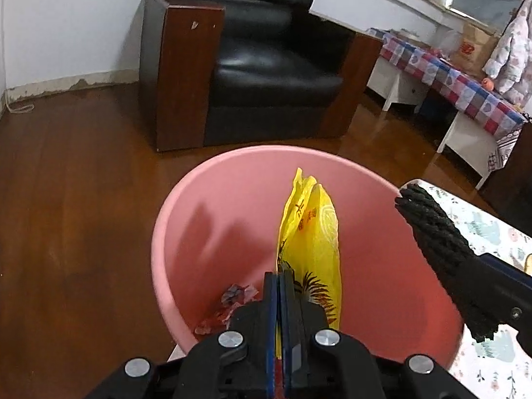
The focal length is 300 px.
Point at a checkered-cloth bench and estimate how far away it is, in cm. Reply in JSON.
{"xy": [451, 75], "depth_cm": 146.3}
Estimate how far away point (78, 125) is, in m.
1.058
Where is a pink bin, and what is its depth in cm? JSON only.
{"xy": [208, 245], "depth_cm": 25.4}
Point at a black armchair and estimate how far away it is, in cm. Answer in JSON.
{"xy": [261, 55], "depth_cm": 107.1}
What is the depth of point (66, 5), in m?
0.936
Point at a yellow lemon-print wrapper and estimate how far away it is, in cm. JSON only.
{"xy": [310, 230], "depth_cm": 13.8}
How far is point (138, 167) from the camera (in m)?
0.968
